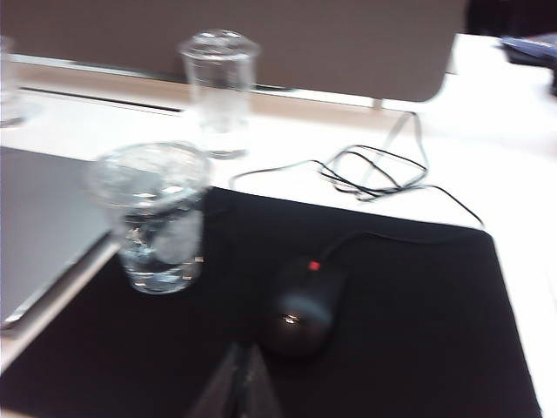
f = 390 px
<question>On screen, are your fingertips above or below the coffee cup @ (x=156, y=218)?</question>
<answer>below</answer>
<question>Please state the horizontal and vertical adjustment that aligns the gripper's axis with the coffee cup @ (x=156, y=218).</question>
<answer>left: 3.4 in, then down: 2.9 in</answer>
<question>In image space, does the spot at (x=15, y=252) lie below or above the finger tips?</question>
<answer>above</answer>
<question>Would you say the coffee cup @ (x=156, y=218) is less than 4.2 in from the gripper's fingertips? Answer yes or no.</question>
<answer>no</answer>
